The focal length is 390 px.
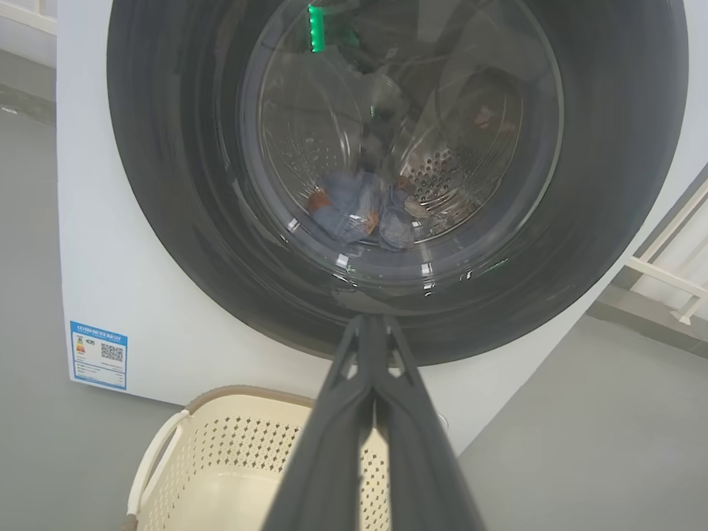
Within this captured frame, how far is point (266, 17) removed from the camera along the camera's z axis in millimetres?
322

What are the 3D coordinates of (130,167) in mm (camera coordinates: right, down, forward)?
(-193, -85, 349)

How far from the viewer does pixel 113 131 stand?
361mm

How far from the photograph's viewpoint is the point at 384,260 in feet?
1.538

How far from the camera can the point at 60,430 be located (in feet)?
1.626

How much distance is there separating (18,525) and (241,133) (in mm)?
471

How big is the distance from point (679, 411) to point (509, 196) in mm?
1169

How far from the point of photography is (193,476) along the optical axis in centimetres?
49.0

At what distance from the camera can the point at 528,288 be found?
0.397 metres

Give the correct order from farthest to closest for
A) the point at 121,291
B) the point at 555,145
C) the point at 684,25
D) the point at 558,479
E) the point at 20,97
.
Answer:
1. the point at 20,97
2. the point at 558,479
3. the point at 121,291
4. the point at 555,145
5. the point at 684,25

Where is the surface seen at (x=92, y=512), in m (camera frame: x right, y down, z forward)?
(-0.297, 0.280, 0.431)

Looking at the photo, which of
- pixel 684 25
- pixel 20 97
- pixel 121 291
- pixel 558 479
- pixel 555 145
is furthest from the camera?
pixel 20 97

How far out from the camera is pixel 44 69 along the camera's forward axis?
3.730 ft

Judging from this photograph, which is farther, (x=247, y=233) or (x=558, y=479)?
(x=558, y=479)

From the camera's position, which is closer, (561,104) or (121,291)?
(561,104)

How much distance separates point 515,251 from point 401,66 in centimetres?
21.5

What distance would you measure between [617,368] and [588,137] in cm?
112.9

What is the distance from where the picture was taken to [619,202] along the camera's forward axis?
34.2 cm

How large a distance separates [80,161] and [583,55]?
455 mm

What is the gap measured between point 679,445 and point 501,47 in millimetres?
1158

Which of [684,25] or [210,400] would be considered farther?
[210,400]

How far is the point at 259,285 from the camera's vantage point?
41.1cm

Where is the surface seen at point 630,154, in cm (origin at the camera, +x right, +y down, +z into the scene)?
(24.7, -9.9, 32.1)
